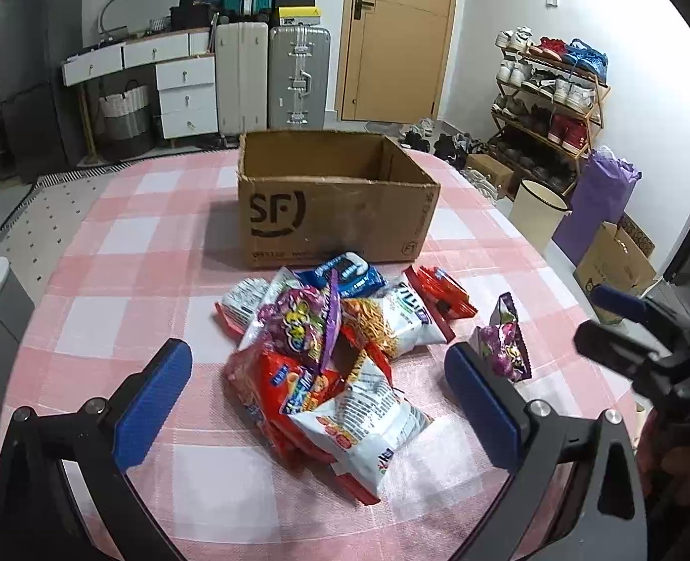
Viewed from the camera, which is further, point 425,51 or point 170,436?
point 425,51

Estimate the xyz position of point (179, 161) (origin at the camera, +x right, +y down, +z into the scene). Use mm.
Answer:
(-368, -263, 572)

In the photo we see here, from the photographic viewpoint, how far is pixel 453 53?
226.0cm

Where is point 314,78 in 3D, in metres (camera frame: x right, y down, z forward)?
(-0.191, -1.401, 1.784)

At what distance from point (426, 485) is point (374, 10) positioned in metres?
3.01

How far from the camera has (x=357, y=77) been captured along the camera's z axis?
232.4 cm

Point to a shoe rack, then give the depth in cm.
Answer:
(554,107), 137.3 cm

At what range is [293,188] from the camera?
312 millimetres

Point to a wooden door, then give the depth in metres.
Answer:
(396, 28), 2.039 metres

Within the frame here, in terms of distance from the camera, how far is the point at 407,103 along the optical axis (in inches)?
103.31

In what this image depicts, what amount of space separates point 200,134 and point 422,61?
216.0 centimetres

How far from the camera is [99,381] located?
0.735 feet

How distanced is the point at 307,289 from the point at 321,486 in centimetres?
18.5

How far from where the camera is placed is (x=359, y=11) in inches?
73.13

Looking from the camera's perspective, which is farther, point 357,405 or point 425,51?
point 425,51

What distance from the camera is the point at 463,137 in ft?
7.29

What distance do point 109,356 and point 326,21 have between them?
2.77 m

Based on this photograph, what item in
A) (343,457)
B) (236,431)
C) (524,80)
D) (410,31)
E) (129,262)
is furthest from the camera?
(410,31)

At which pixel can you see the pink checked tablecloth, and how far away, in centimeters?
[129,251], 35.8 centimeters

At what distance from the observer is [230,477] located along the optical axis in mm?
202
